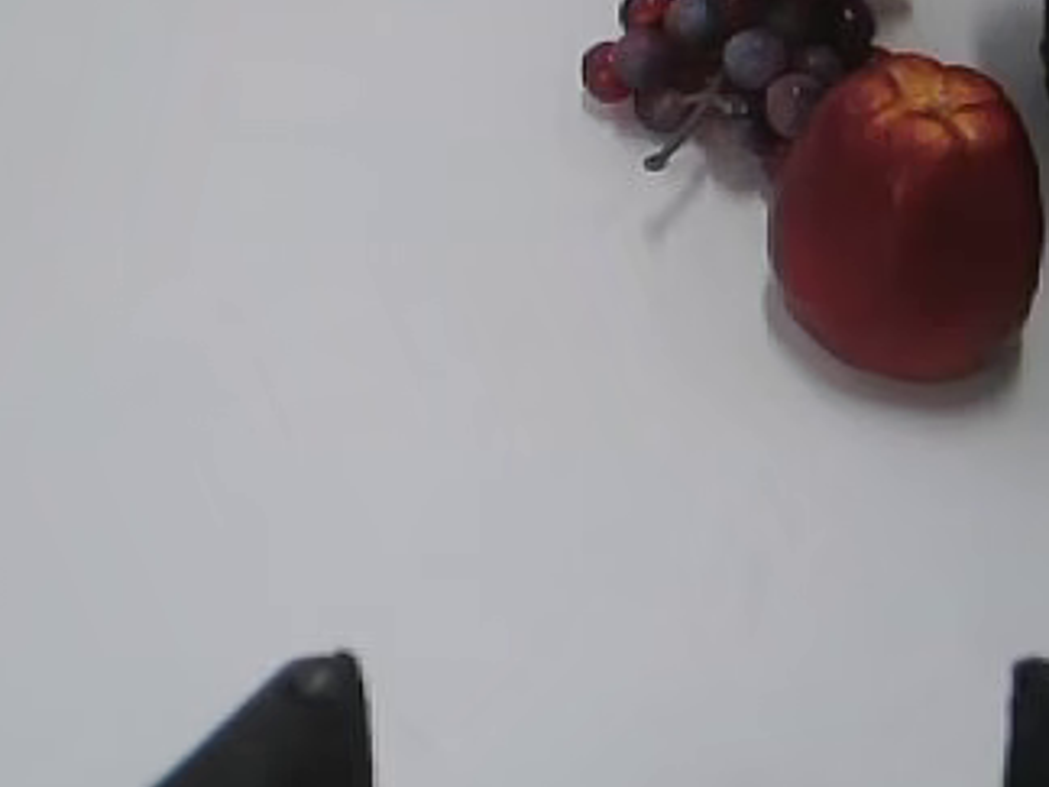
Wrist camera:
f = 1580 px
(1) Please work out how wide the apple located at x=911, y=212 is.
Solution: About 0.073 meters.
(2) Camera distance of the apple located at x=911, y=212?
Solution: The apple located at x=911, y=212 sits about 0.402 meters away.
